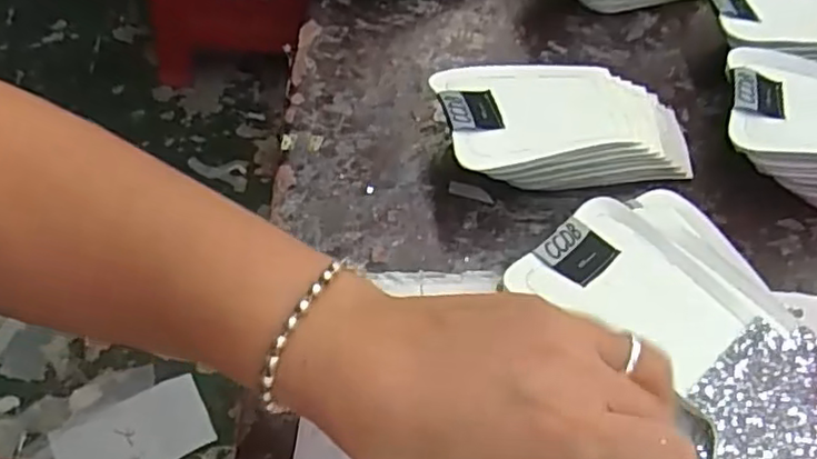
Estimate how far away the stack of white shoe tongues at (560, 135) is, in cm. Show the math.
Endpoints: (449, 127), (681, 127)
Real span ~ 14.1 cm
Span in the image = 681 - 449 = 232 px
Focal length ~ 720 px
Depth = focal length * real span / span in the image = 720 * 14.1 / 232 = 43.8 cm
